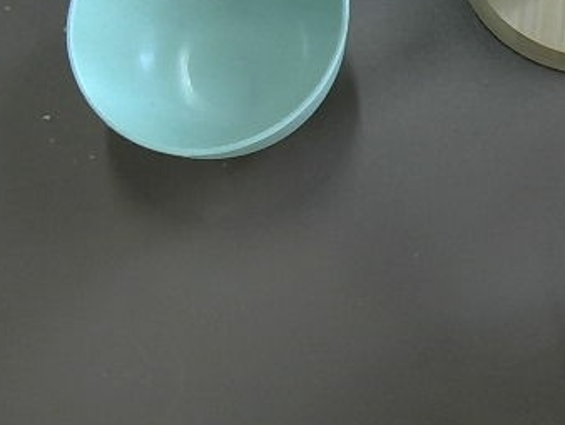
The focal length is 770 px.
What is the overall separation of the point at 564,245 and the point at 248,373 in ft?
0.550

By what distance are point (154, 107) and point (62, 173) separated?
0.071 m

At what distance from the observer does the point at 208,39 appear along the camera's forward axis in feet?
1.365

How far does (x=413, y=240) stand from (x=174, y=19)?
0.170 m

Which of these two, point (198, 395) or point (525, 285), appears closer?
point (525, 285)

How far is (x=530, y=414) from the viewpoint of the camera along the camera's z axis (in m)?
0.350

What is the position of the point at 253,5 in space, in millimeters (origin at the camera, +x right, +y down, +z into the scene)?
(-15, -108, 410)

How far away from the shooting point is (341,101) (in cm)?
40.5

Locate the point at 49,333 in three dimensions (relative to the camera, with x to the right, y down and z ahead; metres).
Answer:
(-0.119, 0.063, 0.415)

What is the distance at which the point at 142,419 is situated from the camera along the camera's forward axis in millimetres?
394

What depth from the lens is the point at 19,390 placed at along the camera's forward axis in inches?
16.24

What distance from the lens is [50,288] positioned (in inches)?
16.55

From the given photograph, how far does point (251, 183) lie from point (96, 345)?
0.114 meters

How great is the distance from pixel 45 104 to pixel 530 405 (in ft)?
0.988

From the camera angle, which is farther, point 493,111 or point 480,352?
point 493,111

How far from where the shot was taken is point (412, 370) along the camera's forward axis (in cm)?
36.8

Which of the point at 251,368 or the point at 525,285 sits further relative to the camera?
the point at 251,368

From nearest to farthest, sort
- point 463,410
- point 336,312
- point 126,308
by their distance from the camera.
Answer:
point 463,410 → point 336,312 → point 126,308

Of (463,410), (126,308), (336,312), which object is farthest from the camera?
(126,308)

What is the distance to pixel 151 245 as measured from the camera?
0.413 metres

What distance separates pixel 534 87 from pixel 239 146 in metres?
0.154

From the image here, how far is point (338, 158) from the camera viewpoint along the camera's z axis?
0.399m

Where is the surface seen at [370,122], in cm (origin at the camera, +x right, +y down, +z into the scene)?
(4.5, -4.6, 39.9)
